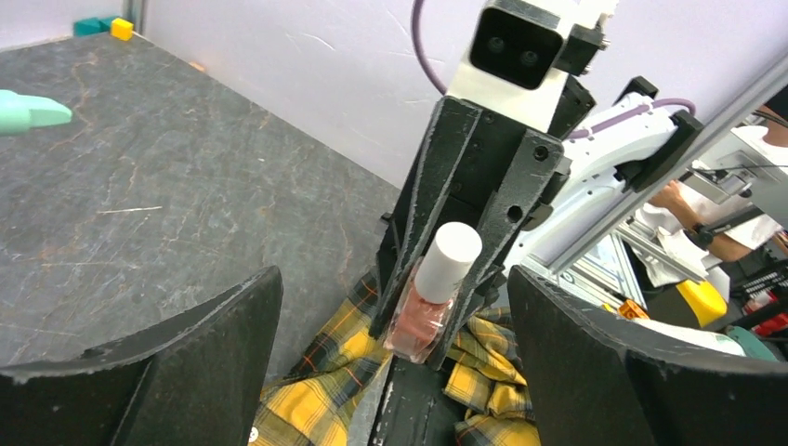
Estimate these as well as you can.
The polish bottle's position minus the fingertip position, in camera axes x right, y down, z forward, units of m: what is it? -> (0.016, -0.004, -0.016)
